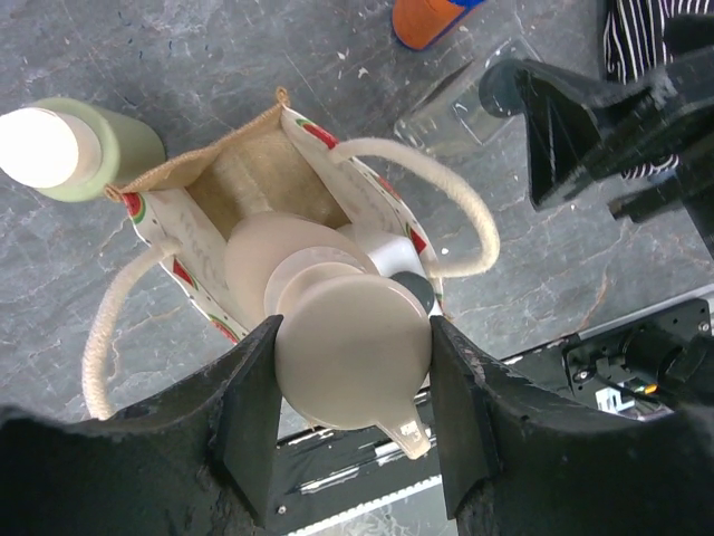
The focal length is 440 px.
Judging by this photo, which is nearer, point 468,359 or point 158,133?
point 468,359

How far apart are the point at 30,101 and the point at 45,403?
0.297 metres

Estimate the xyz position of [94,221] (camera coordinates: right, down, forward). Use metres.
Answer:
(-0.259, -0.044, 0.415)

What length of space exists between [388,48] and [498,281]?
0.901 ft

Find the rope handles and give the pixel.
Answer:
(446, 190)

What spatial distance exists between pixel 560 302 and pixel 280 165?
0.358 meters

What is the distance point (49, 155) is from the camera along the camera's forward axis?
0.850 ft

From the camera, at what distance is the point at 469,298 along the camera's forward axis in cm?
49.6

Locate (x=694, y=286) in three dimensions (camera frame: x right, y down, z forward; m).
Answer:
(0.418, 0.024, 0.544)

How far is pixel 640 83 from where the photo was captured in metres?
0.137

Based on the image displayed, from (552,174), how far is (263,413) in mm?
178

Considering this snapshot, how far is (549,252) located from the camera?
0.501 metres

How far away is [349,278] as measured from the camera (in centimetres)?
13.4

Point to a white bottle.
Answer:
(393,255)

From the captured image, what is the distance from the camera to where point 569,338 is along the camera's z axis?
0.529 metres

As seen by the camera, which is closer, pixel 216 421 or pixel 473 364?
pixel 216 421

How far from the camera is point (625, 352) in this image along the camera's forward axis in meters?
0.528

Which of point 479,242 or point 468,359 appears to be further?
point 479,242

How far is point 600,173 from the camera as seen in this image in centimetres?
16.9
